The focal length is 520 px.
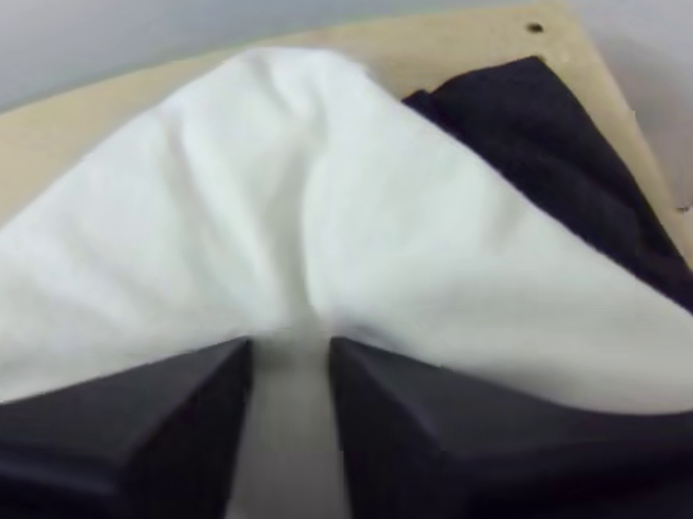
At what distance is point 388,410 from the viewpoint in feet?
0.22

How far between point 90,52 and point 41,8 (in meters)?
0.04

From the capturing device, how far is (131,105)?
19.3 centimetres

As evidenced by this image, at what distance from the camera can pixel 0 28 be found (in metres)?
0.24

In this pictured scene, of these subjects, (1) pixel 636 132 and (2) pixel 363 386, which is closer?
(2) pixel 363 386

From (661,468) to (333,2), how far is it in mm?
285

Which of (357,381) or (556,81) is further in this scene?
(556,81)

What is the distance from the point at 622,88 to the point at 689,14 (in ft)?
0.28

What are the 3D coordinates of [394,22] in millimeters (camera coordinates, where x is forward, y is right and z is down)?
(190, 20, -93)

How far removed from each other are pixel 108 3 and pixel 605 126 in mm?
258

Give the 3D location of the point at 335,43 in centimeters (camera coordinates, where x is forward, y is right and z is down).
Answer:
(18.9, -0.3, -8.3)

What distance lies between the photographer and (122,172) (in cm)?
11.9

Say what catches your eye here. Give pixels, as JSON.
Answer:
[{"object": "white t-shirt", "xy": [145, 217]}]

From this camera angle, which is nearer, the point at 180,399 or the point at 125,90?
the point at 180,399

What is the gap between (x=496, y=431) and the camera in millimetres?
52

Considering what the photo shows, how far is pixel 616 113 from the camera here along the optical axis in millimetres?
156

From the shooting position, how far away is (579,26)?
0.18 metres

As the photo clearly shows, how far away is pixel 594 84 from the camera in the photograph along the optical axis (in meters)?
0.16
